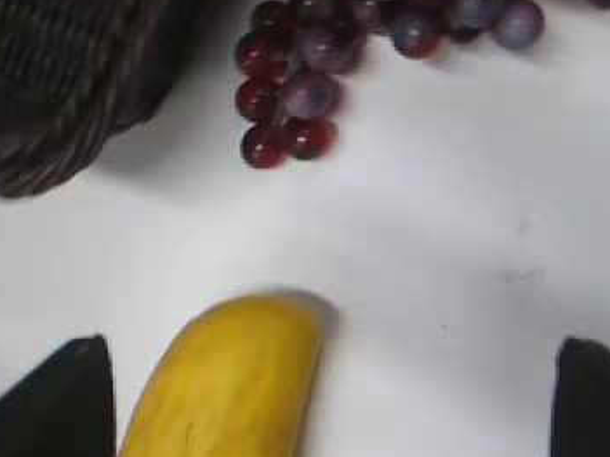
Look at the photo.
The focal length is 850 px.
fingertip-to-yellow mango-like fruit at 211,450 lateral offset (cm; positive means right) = -4
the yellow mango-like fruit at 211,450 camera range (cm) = 29
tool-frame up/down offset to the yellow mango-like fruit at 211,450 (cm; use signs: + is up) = -12
